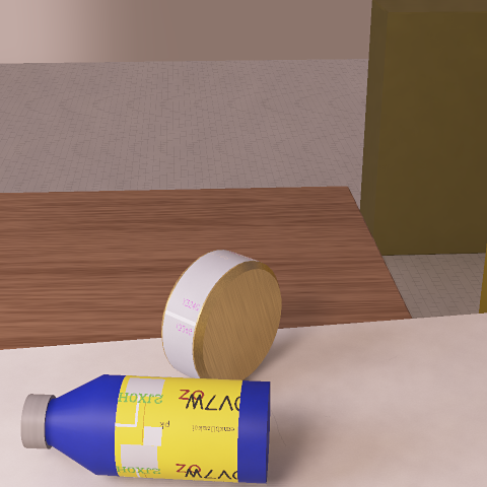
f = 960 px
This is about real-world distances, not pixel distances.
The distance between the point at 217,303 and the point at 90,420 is 11cm.
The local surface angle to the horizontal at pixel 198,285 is 36°.
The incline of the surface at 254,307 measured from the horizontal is 90°.
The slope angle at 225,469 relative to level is 77°.
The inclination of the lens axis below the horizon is 24°.
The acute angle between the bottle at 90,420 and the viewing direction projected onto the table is 86°.
